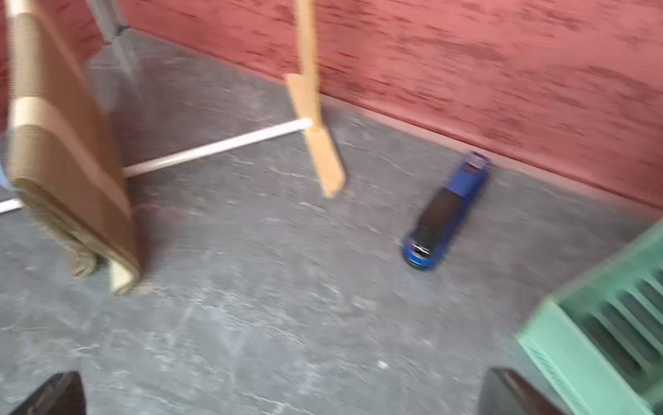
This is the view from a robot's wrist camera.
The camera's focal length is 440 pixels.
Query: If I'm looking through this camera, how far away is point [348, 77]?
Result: roughly 25.4 in
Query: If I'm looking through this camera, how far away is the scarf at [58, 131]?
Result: roughly 14.9 in
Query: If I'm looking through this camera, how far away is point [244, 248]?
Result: roughly 20.8 in
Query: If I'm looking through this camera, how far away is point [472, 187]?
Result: roughly 20.5 in
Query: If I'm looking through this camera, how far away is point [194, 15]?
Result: roughly 27.9 in
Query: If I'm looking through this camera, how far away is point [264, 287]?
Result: roughly 19.8 in
